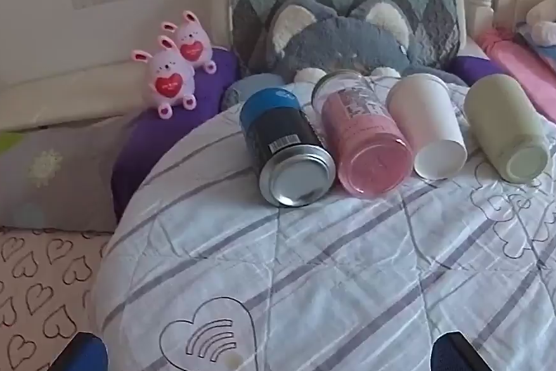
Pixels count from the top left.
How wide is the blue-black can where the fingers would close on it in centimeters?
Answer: 5.6
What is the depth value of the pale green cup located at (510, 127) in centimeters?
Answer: 31.4
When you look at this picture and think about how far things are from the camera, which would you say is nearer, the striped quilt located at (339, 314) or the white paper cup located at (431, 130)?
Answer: striped quilt
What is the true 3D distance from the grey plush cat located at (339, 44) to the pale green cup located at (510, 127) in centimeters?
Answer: 68.8
